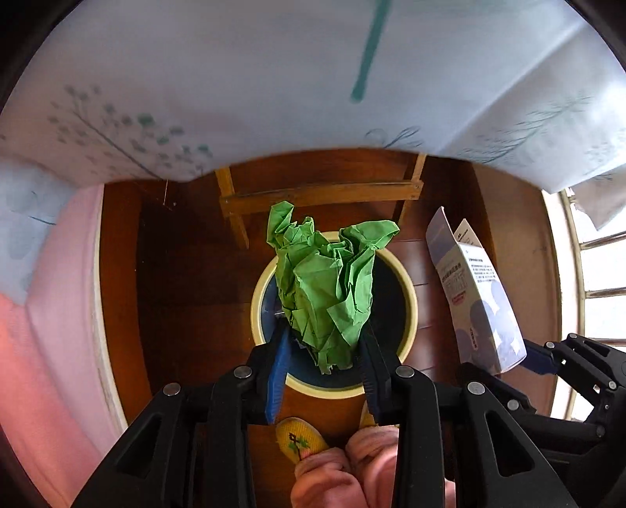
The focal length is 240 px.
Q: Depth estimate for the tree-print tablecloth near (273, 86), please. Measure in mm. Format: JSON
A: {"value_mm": 59}
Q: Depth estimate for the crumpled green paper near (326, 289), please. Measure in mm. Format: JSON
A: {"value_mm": 91}
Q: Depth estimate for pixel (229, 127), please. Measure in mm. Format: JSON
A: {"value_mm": 76}
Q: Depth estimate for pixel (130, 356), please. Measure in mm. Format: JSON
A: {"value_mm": 314}
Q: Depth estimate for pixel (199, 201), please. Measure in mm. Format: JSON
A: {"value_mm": 548}
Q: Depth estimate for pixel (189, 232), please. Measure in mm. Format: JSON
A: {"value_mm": 538}
